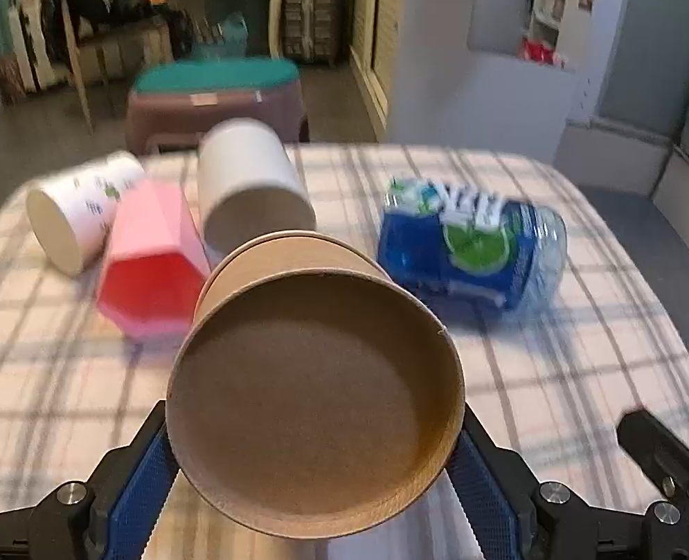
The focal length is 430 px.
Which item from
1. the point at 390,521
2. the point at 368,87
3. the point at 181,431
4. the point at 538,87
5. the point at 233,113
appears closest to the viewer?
the point at 181,431

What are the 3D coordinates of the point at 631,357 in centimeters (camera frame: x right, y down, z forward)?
(20.1, 5.1, 24.5)

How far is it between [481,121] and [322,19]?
124.8 centimetres

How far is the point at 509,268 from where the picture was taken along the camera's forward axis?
0.743 ft

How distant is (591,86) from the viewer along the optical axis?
1177mm

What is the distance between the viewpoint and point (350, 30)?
209.3 centimetres

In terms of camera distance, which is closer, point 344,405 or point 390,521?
point 344,405

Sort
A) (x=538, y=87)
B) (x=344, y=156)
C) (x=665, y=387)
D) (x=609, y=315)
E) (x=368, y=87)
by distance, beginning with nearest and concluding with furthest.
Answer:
1. (x=665, y=387)
2. (x=609, y=315)
3. (x=344, y=156)
4. (x=538, y=87)
5. (x=368, y=87)

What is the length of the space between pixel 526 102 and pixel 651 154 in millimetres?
689

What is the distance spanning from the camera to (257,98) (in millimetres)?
657

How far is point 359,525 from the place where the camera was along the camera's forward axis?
93mm

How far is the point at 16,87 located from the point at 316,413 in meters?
3.063

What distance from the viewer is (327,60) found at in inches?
83.84

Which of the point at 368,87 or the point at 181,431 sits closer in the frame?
the point at 181,431

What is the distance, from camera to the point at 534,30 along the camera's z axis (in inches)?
88.24

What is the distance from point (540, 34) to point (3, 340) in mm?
2981

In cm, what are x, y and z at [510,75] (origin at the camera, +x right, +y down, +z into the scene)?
(51.3, -62.2, 112.1)

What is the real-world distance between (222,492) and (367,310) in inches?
2.23

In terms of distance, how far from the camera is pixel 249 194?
237 millimetres

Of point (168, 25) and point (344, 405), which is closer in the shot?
point (344, 405)

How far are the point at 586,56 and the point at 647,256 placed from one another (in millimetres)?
703

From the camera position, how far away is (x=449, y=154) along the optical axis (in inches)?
16.41

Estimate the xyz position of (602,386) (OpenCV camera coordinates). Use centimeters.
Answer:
(16.4, 6.5, 22.7)
